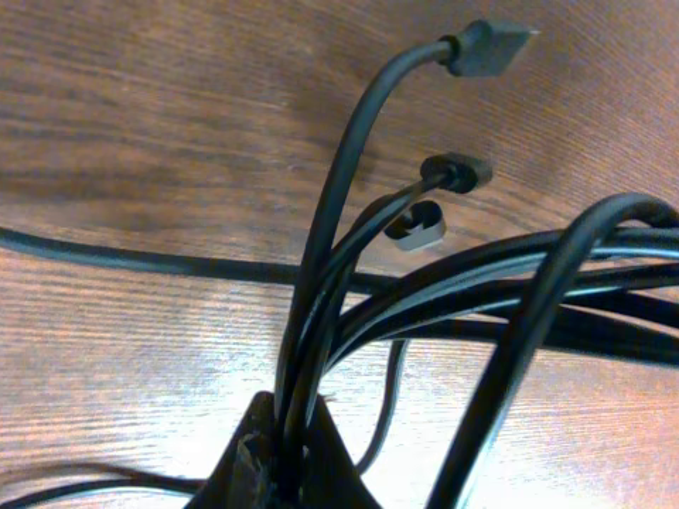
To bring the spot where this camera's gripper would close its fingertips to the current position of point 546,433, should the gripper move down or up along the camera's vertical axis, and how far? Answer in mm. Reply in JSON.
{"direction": "down", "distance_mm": 64}

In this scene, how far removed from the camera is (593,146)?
0.218 meters

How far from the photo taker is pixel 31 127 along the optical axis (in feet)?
0.324

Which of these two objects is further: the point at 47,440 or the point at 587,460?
the point at 587,460

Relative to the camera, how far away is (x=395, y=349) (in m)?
0.175

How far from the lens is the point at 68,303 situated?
0.112 metres

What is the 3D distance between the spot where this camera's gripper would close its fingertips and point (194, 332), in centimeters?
5.2

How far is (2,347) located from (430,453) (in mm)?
175

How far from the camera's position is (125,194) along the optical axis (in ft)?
0.371

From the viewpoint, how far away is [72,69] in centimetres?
10.1

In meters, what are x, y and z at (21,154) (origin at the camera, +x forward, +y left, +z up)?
(0.099, 0.073, 0.023)

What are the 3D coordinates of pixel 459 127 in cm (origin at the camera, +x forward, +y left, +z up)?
(17.0, -4.3, 4.6)

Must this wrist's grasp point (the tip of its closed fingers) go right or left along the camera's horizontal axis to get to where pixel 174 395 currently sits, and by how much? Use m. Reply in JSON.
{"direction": "left", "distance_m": 0.040}

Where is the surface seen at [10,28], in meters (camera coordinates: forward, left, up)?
(0.092, 0.071, 0.049)

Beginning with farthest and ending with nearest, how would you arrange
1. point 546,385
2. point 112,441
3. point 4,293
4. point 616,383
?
point 616,383 → point 546,385 → point 112,441 → point 4,293

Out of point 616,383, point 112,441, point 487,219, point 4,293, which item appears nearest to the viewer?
point 4,293

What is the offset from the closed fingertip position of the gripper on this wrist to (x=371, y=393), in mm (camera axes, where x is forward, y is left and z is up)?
(85, -22, -20)

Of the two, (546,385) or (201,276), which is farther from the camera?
(546,385)

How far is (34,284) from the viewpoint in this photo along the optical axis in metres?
0.106

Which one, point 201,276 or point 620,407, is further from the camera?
point 620,407

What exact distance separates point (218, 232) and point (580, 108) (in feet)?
0.549

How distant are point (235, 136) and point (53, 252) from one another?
0.183 ft

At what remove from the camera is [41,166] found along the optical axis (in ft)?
0.333

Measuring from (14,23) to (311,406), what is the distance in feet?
0.334

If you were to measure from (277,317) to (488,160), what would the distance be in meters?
0.102

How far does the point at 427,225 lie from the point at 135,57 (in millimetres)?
103

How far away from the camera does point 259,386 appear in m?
0.150
